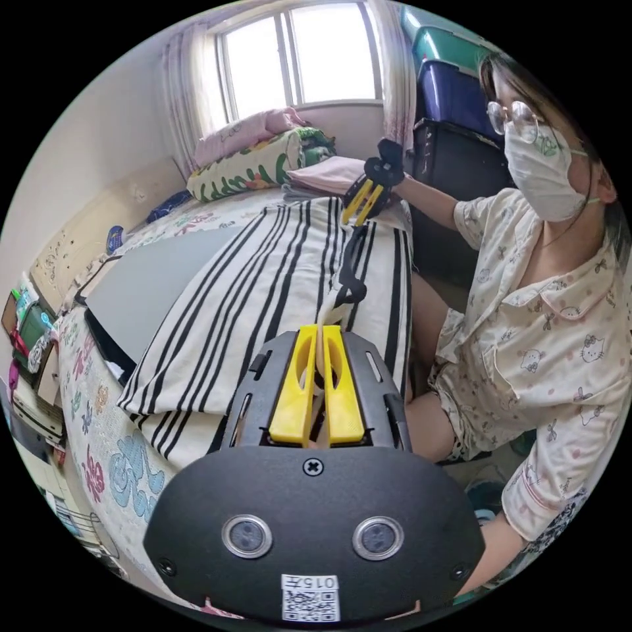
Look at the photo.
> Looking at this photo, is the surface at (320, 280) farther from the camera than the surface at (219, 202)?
Nope
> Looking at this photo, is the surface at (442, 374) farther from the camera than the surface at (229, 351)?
Yep
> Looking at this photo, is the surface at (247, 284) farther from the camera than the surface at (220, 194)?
Nope
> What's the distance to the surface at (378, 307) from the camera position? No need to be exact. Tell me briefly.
Looks like 347 mm.
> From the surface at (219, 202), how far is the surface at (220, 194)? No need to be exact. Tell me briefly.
It's about 196 mm.
